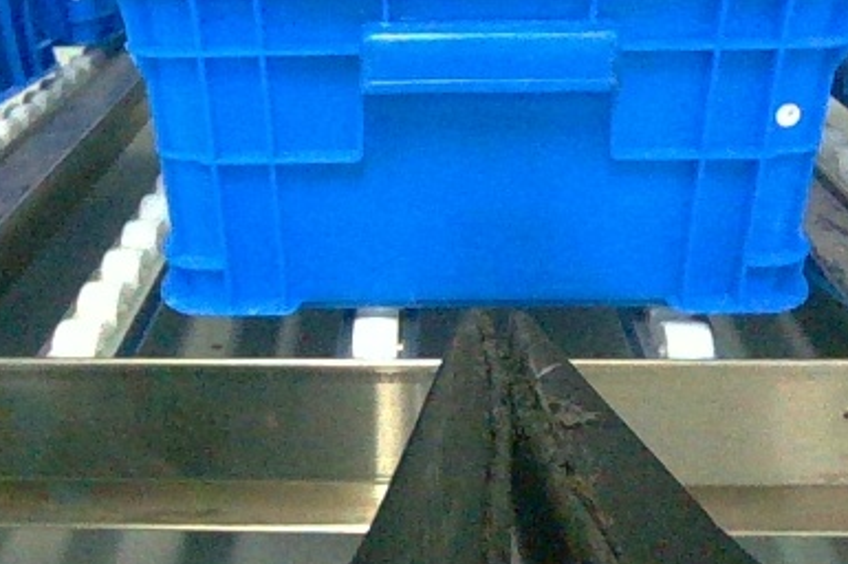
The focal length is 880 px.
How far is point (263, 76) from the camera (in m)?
0.37
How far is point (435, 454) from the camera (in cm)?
7.7
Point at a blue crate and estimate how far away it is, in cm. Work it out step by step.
Location: (384, 62)
Edges: (151, 93), (827, 90)
Span in the image = sqrt((827 - 151)^2 + (93 - 90)^2) = 676 px
Real span ≈ 28.9 cm
Depth = focal length * real span / span in the image = 880 * 28.9 / 676 = 37.6 cm
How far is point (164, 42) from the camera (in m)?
0.37
